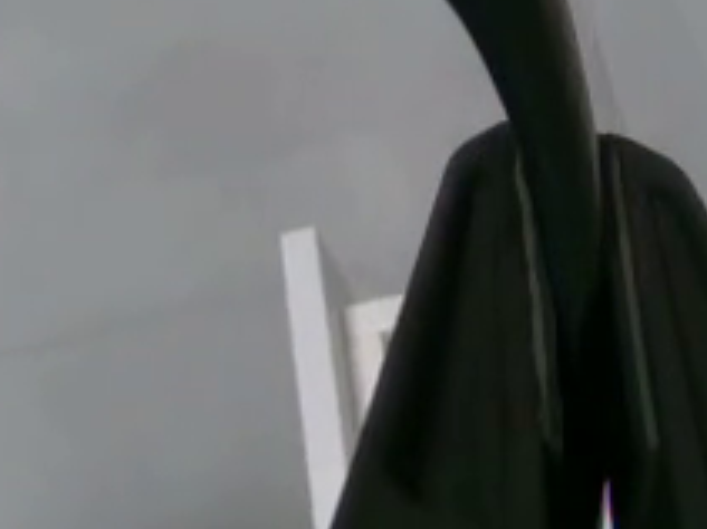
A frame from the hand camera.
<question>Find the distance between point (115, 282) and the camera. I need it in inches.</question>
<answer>47.0 in.</answer>
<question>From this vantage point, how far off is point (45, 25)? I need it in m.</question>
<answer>Point (45, 25) sits about 1.386 m away.</answer>
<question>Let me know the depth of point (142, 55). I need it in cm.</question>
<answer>131.5 cm, roughly.</answer>
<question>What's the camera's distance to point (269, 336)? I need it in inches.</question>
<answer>43.7 in, roughly.</answer>
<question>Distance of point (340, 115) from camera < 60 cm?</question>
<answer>no</answer>
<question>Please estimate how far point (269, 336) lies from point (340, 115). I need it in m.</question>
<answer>~0.255 m</answer>
